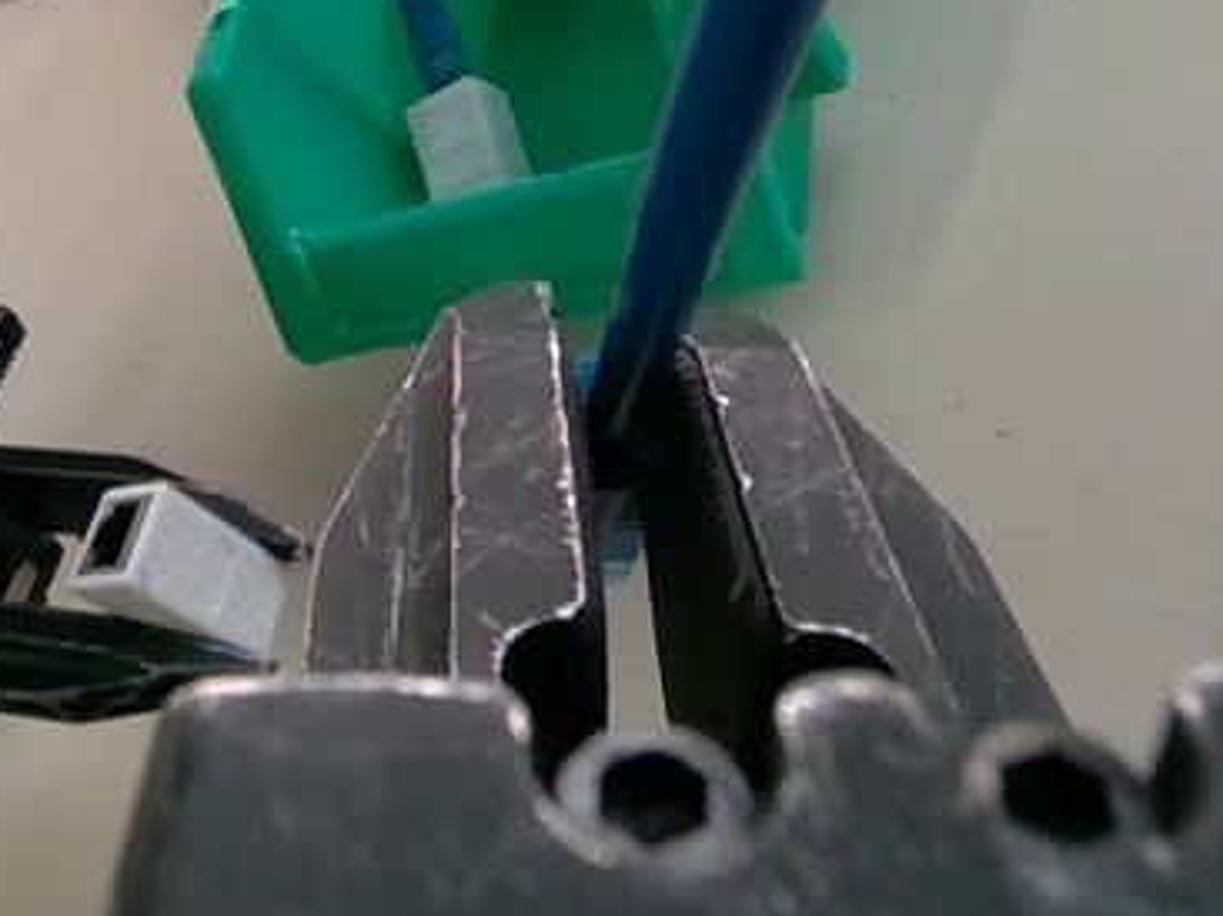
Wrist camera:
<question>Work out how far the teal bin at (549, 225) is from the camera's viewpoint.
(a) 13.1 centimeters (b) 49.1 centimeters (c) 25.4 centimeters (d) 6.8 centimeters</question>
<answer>(c) 25.4 centimeters</answer>
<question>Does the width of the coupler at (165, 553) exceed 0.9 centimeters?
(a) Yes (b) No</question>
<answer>(a) Yes</answer>
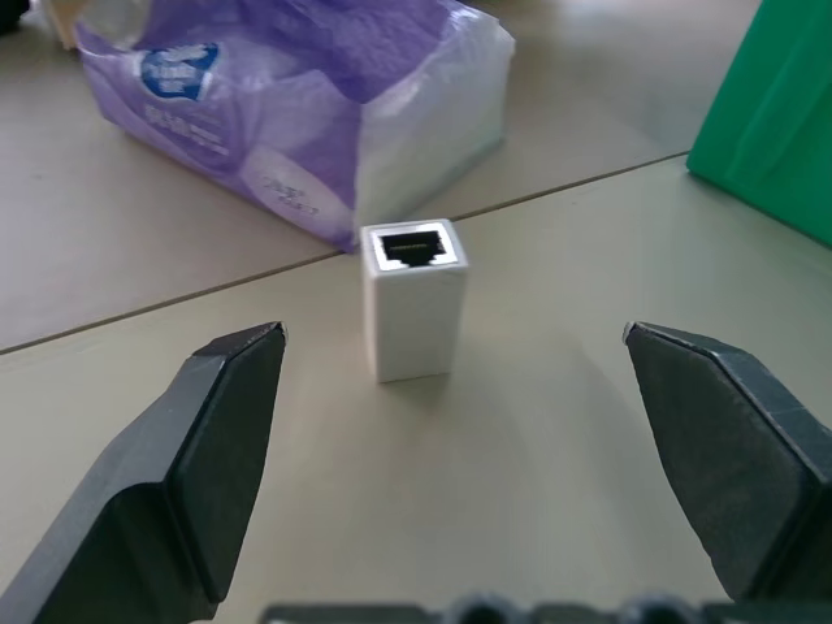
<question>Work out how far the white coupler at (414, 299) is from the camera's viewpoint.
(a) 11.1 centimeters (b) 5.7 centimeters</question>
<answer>(a) 11.1 centimeters</answer>
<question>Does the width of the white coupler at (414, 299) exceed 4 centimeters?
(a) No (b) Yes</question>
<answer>(a) No</answer>
